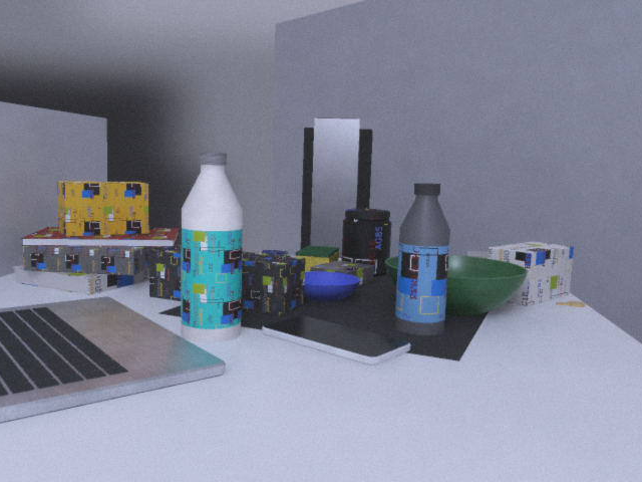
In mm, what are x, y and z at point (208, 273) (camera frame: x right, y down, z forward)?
(-120, 35, 638)

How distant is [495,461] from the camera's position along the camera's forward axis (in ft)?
1.353

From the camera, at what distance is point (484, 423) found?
1.551 ft

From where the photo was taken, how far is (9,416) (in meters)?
0.437

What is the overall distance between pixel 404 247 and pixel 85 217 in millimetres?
508

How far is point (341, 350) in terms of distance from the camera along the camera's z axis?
2.013ft

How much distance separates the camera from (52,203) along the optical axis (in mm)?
1083

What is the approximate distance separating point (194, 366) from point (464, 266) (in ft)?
1.665

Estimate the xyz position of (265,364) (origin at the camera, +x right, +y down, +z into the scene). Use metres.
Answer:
(-0.054, 0.120, 0.588)

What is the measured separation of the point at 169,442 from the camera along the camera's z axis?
41.9 centimetres

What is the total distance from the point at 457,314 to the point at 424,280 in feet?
0.410

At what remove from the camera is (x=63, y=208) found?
0.914 meters

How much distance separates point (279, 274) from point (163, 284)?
0.600ft

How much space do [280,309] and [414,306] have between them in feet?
0.563

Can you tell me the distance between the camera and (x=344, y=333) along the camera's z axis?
2.198 ft

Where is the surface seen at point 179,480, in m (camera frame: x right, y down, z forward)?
(-0.088, 0.148, 0.370)

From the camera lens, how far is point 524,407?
0.508 m

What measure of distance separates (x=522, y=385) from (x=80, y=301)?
1.737 ft
